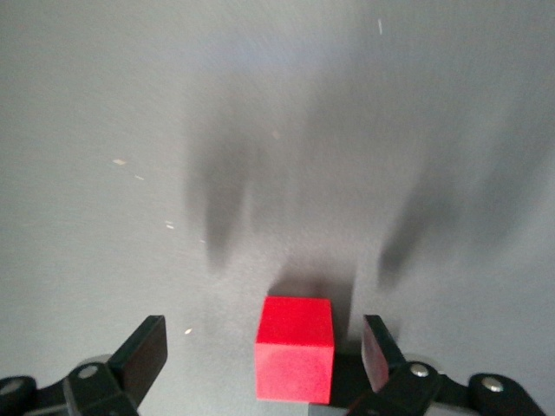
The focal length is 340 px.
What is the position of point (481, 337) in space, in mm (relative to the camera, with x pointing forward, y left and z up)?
(175, -106, -67)

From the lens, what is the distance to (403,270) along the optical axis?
169mm

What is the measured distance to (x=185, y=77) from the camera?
15.4cm

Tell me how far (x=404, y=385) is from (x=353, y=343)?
9.2 cm

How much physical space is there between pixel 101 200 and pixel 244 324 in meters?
0.103

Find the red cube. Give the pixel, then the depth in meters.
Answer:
(295, 360), 0.148 meters

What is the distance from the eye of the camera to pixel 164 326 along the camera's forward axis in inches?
5.82

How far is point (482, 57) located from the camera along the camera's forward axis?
13.6 cm

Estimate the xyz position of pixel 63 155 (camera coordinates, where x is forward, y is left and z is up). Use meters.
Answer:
(0.173, 0.112, 0.028)

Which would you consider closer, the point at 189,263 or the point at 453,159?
the point at 453,159

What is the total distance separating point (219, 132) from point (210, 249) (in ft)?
0.203

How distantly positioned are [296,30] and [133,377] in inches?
5.92

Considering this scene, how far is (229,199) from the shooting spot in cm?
17.0

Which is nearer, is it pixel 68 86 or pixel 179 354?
pixel 68 86

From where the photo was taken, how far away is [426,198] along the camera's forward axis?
157mm

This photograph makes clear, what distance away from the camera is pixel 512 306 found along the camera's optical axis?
167 millimetres

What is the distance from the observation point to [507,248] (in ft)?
0.521

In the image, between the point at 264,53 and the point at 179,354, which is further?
the point at 179,354
